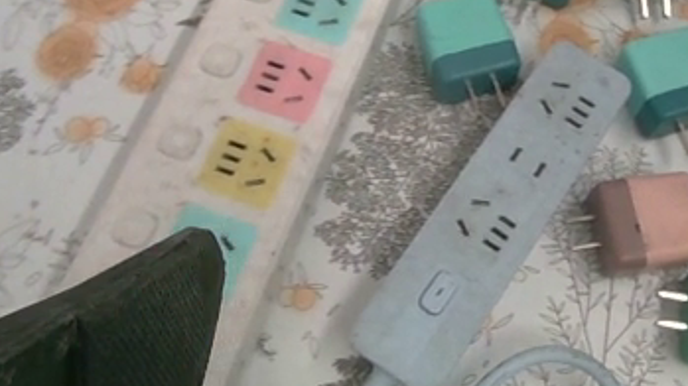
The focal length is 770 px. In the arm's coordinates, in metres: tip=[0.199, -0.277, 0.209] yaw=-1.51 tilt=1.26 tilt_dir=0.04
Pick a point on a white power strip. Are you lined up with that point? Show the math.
White power strip: at (235, 142)
Going straight down, the gripper lands at: (436, 360)
Offset right in the picture ≈ -0.089 m
Offset up in the picture ≈ 0.091 m
Picture right, in the arm's axes = (cos(yaw), sin(yaw)) = (cos(-1.51), sin(-1.51)) = (0.061, -0.998)
Picture up, in the arm's axes = (-sin(yaw), cos(yaw)) = (0.998, 0.061)
Move = offset right · picture right + offset up · picture up = -0.089 · (0.061, -0.998) + 0.091 · (0.998, 0.061) = (0.085, 0.094) m
New position = tip + move = (0.199, -0.277) + (0.085, 0.094) = (0.284, -0.183) m
Length of the move = √(0.085² + 0.094²) = 0.127 m
Lined up (within 0.02 m)? 0.127 ≥ 0.02, so no
